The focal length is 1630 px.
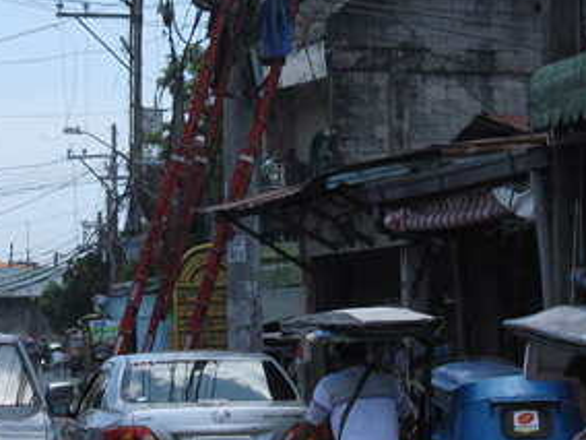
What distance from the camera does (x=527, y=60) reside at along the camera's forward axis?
32.3m

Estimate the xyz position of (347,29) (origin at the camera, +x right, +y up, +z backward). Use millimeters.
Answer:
(1027, 3569, -30583)

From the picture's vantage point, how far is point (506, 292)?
59.1 ft

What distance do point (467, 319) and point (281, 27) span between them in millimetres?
3907

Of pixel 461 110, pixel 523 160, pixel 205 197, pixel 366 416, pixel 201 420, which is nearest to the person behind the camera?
pixel 366 416

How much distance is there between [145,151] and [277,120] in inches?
855

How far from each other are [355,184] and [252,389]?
16.3 ft

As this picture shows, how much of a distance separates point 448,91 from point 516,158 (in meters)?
18.0

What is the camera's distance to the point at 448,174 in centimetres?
1520

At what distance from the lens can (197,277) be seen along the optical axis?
91.3 ft

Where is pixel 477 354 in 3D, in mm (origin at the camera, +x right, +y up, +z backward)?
(2093, -1517, -18574)

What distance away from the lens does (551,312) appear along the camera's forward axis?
19.6ft

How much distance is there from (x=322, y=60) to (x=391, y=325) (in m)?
22.7

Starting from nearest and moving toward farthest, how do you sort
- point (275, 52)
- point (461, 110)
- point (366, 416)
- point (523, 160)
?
point (366, 416)
point (523, 160)
point (275, 52)
point (461, 110)

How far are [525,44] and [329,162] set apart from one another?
5.03m

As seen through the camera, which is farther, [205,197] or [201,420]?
[205,197]

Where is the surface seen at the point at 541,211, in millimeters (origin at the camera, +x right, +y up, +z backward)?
(2109, 69, -13819)

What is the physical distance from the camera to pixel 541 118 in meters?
12.9

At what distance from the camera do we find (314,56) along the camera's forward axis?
30917 mm

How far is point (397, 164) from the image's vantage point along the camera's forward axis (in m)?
16.9

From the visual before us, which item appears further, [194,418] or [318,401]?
[194,418]

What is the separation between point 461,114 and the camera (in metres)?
31.8

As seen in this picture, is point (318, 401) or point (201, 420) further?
point (201, 420)
